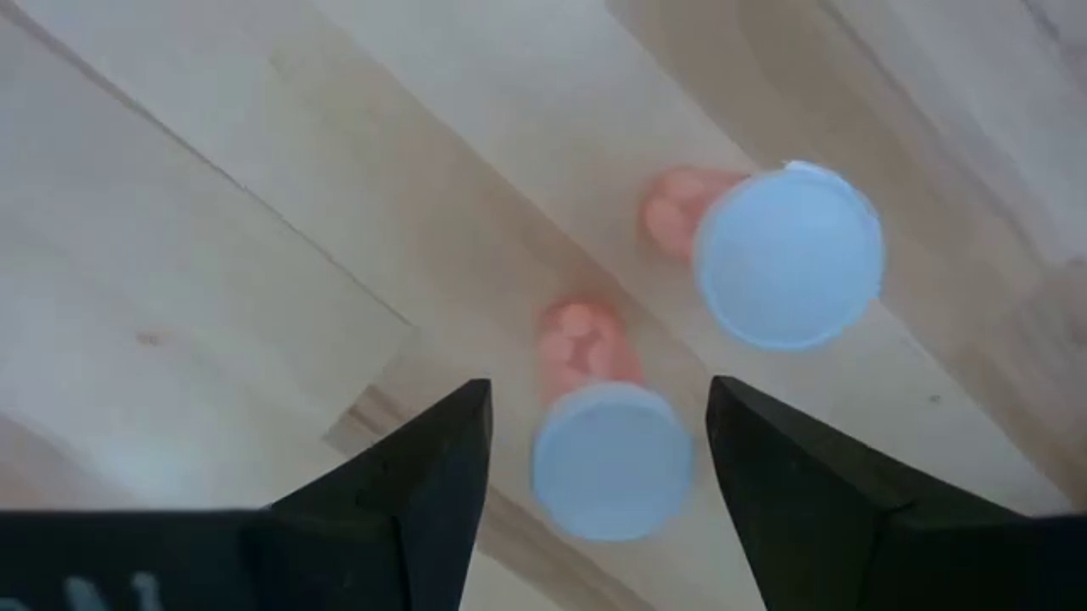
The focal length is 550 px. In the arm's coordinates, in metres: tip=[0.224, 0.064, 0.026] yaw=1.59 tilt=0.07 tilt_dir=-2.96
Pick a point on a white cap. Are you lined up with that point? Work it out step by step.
White cap: pixel (613, 450)
Spot straight below the gripper: (604, 402)
Offset right in the image ≈ 0.000 m
Offset up in the image ≈ 0.001 m
Image right, in the arm's axes = (cos(yaw), sin(yaw)) = (cos(1.59), sin(1.59)) = (-0.019, 1.000)
Image up, in the arm's axes = (-sin(yaw), cos(yaw)) = (-1.000, -0.019)
Move = offset right · image right + offset up · image up = 0.000 · (-0.019, 1.000) + 0.001 · (-1.000, -0.019) = (-0.001, 0.000) m
Target = tip + move = (0.224, 0.064) + (-0.001, 0.000) = (0.223, 0.064) m
Distance to move = √((-0.001)² + 0.000²) = 0.001 m
Lined up (within 0.02 m)? 0.001 < 0.02, so yes
